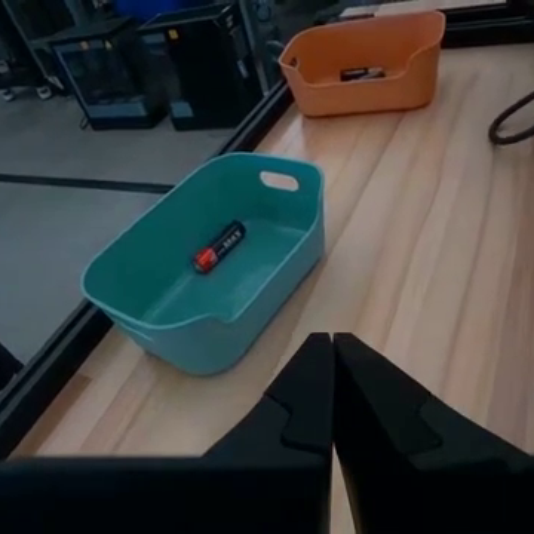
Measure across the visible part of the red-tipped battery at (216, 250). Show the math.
Physical span ~ 5.0 cm
Edge pixels: (196, 269), (243, 226)
Span in the image = sqrt((243 - 196)**2 + (269 - 226)**2) = 64 px
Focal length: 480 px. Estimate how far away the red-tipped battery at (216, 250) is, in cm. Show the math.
Depth = focal length * physical span / span in the image = 480 * 5.0 / 64 = 37.5 cm
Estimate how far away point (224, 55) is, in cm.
226.5
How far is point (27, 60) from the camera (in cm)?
336.1
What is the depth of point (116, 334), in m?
0.331
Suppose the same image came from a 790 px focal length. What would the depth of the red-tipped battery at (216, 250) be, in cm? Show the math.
Depth = focal length * physical span / span in the image = 790 * 5.0 / 64 = 61.7 cm
